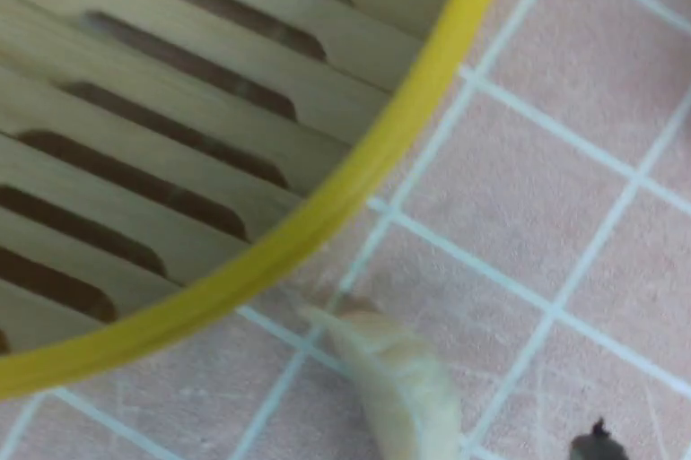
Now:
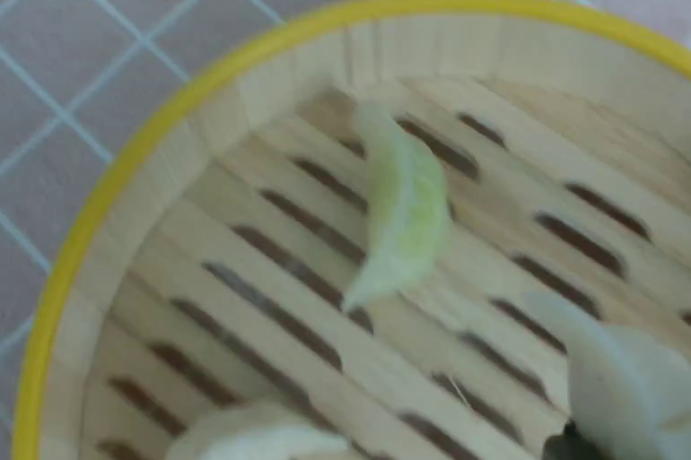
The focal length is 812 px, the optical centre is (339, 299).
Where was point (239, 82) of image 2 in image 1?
out of view
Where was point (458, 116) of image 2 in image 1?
out of view
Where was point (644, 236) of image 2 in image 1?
out of view
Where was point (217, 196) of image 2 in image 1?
out of view
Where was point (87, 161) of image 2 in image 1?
out of view
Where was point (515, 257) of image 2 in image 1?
out of view
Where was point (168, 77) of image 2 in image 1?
out of view
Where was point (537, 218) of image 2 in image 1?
out of view
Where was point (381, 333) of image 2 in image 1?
out of view
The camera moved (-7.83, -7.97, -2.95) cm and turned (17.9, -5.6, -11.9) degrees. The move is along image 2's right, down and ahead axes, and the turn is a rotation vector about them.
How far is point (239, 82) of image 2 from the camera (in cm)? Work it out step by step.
In image 1: out of view, so can't triangulate
Depth by eye ≈ 23.2 cm
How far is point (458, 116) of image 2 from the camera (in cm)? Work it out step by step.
In image 1: out of view, so can't triangulate
Depth by eye ≈ 24.9 cm
